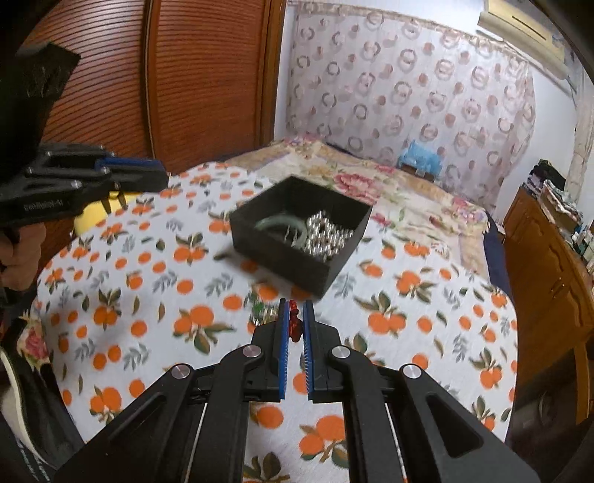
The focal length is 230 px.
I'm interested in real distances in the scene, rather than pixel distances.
1. What is the distance between pixel (413, 91) and pixel (245, 178), measured point to point?
~1865 mm
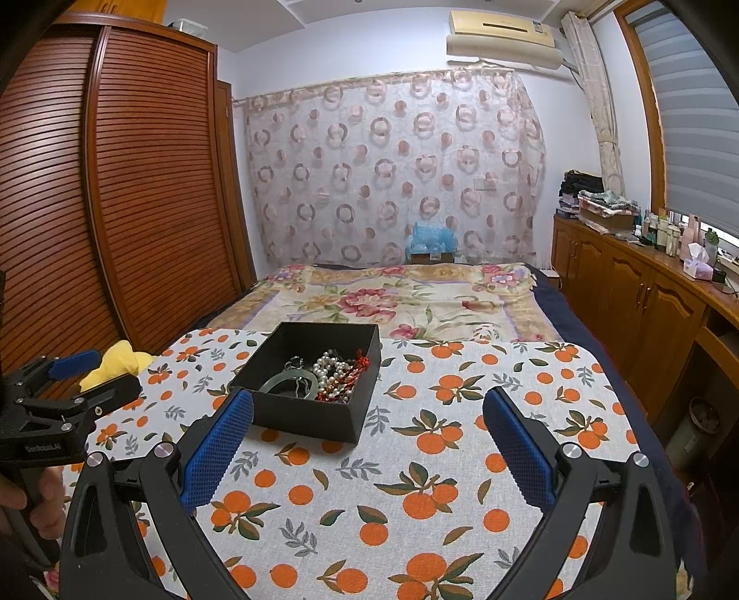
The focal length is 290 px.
2. What is the distance between pixel (579, 188) and pixel (166, 431), measured point to point?
~2270 mm
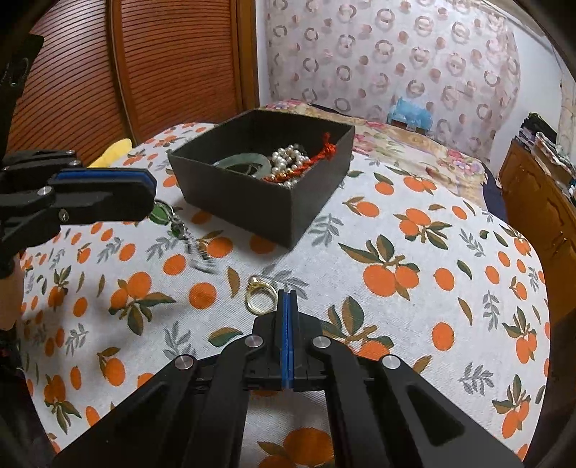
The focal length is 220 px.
3. What is the distance between pixel (131, 387) and pixel (447, 210), measured point to point?
~319 mm
